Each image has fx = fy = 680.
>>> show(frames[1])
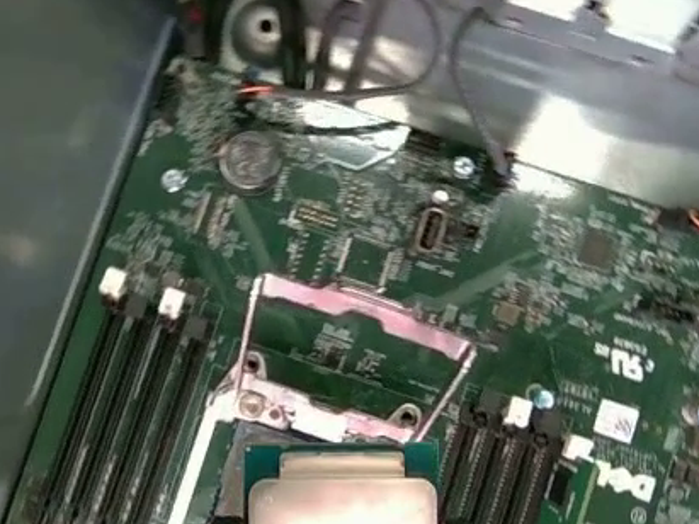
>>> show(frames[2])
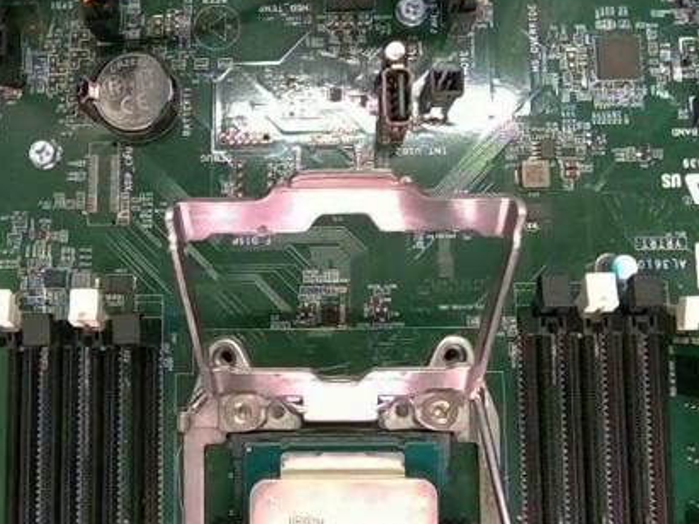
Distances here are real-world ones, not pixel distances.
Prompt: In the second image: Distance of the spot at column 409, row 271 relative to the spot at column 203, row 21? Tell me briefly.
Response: Around 8.3 cm.

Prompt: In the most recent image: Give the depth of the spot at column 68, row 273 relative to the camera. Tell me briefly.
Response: About 16.4 cm.

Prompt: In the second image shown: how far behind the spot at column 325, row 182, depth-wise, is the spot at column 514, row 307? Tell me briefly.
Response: by 5.6 cm

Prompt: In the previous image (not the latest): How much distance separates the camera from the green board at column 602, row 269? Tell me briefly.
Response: Close to 23.7 cm.

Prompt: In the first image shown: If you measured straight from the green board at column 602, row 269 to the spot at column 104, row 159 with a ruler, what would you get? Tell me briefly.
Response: 17.1 cm or so.

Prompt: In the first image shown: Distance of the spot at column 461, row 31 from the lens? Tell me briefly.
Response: It's about 25.6 cm away.

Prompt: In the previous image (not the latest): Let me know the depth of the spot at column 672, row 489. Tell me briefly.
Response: About 23.2 cm.

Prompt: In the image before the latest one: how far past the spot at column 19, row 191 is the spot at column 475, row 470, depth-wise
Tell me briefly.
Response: My estimate is 6.0 cm.

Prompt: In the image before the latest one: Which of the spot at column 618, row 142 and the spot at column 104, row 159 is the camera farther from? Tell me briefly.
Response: The spot at column 618, row 142 is deeper.

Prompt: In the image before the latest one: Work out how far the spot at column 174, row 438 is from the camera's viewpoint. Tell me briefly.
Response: Looks like 22.3 cm.

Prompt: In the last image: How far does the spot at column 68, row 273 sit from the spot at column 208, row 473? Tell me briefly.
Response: It comes to 6.1 cm.

